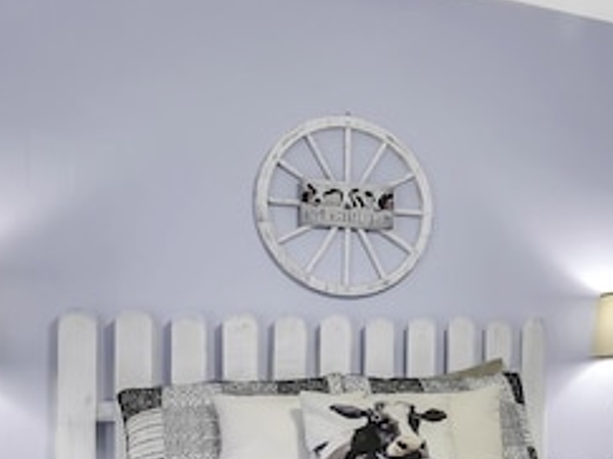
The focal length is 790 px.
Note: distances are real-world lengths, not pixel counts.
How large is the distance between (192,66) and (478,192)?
1.12 m

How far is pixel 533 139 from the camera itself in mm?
3236

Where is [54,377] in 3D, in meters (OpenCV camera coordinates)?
(-0.75, 0.47, 2.67)

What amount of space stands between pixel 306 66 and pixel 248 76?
8.3 inches

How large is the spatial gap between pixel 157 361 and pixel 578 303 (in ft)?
5.48

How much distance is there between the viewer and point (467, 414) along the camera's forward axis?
2.26 m

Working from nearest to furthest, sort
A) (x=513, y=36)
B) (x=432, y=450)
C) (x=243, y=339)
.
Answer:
1. (x=432, y=450)
2. (x=243, y=339)
3. (x=513, y=36)

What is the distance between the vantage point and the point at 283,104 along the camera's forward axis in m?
2.99

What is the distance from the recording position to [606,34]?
11.1 ft

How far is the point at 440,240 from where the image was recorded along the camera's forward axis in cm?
306

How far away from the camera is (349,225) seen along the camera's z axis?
116 inches

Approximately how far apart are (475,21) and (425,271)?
1.03m

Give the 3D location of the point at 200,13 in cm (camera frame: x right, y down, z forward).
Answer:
(-32, -71, 297)

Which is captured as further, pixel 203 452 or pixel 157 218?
pixel 157 218

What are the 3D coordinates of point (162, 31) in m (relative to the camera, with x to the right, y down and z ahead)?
(-0.44, -0.63, 2.93)

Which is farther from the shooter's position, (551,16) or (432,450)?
(551,16)

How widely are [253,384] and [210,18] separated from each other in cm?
127

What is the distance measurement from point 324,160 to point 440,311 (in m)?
0.70

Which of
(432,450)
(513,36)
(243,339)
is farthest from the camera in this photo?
(513,36)

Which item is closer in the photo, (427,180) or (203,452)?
(203,452)

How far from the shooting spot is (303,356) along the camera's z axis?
2.81 meters

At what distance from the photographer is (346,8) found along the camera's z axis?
3098mm

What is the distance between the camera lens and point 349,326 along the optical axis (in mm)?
2870
